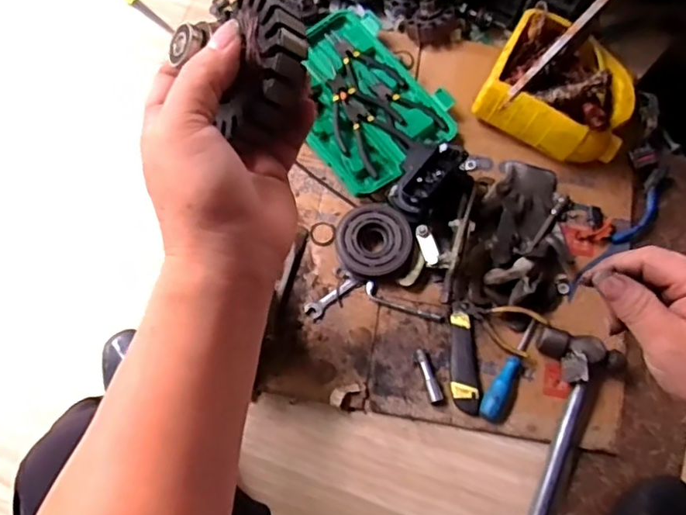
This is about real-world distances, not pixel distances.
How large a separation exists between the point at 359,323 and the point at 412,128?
1.067 feet

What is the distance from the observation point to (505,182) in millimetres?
915

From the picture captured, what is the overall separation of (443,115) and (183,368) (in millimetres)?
770

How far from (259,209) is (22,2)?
3.369 feet

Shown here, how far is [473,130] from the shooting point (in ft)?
3.201

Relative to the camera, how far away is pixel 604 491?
2.722 ft

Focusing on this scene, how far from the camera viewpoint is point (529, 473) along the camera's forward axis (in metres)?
0.809

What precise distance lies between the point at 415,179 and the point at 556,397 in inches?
14.89

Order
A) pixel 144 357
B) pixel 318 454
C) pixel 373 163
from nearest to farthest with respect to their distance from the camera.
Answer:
pixel 144 357, pixel 318 454, pixel 373 163

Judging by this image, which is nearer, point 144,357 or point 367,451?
point 144,357

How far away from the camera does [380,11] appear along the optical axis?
1.024 meters

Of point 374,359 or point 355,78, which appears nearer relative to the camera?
point 374,359

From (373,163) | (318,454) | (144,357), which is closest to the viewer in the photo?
(144,357)

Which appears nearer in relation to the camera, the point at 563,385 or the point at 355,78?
the point at 563,385

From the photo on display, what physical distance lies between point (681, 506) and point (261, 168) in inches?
31.38

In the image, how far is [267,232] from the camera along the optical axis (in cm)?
28.7

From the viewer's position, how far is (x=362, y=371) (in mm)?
840

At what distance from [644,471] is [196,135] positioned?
85.2cm

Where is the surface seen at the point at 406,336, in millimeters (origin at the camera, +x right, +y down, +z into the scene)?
(94, 121, 864)

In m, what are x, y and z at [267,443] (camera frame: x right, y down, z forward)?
(-0.111, 0.272, 0.815)

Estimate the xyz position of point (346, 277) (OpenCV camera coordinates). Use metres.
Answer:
(0.003, 0.033, 0.880)

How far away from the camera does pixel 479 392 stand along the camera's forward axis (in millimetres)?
831

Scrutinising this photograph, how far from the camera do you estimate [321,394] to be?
82.4 cm
